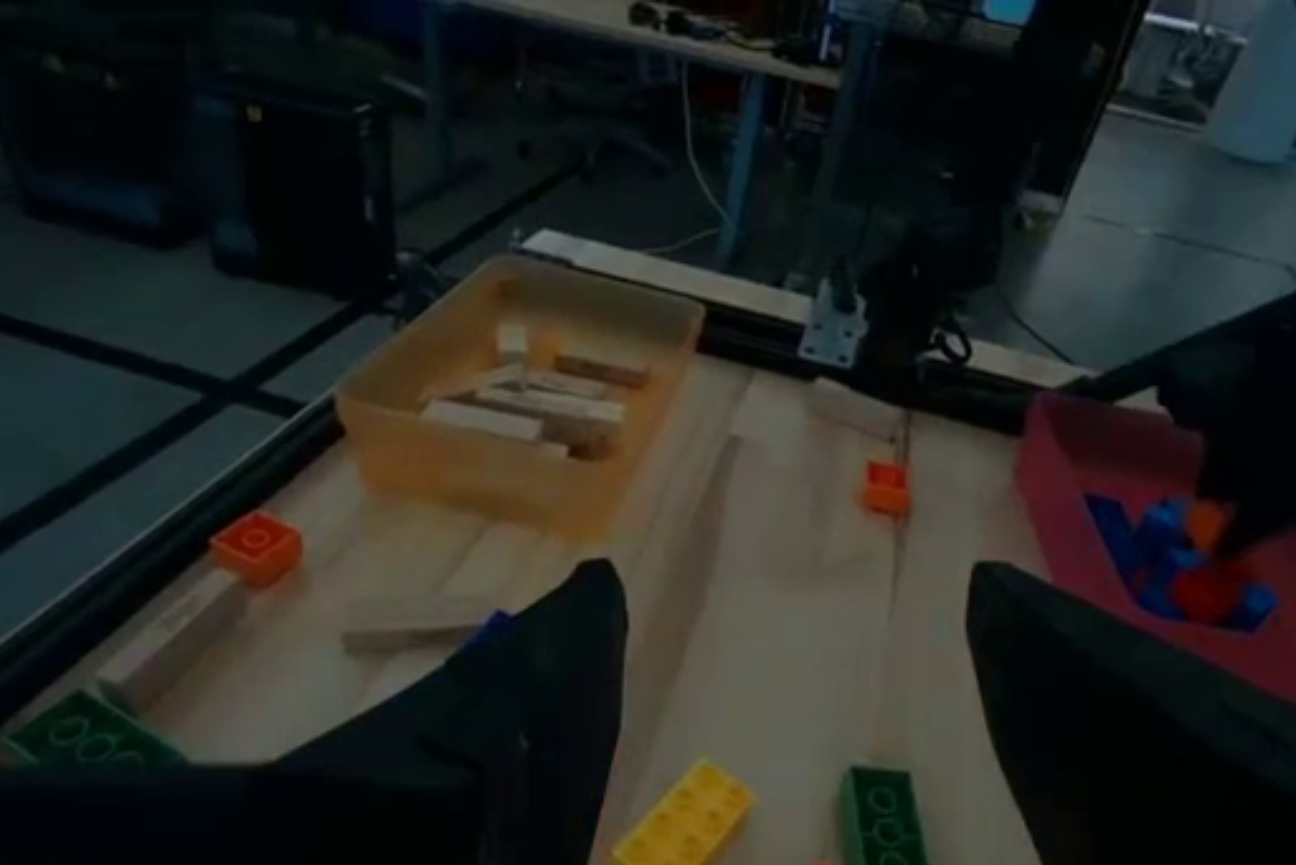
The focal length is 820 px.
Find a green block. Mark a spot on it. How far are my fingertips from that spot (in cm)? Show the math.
Where the fingertips would meet: at (809, 607), depth: about 11.0 cm
Green block: at (883, 838), depth: about 37.6 cm
Ahead = object depth - fingertip depth = 37.6 - 11.0 = 26.6 cm
Right of the fingertips: about 5.9 cm
Down from the fingertips: about 15.3 cm
Total distance = sqrt(ahead^2 + right^2 + down^2) = sqrt(26.6^2 + 5.9^2 + 15.3^2) = 31.2 cm
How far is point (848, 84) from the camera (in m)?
2.464
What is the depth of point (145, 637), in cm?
38.1
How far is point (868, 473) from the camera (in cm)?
59.8
